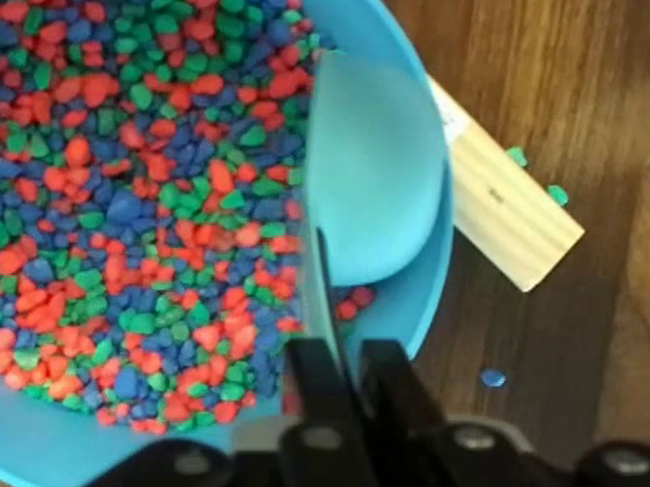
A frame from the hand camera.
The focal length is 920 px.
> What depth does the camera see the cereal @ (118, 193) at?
29 cm.
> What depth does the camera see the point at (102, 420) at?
29 cm.
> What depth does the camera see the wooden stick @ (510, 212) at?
35 cm.
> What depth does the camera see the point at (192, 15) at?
28 cm.
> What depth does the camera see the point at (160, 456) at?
12 cm.
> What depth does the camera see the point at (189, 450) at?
12 cm.
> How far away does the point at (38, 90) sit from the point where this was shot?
27 cm.
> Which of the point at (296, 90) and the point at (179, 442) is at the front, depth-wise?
The point at (179, 442).
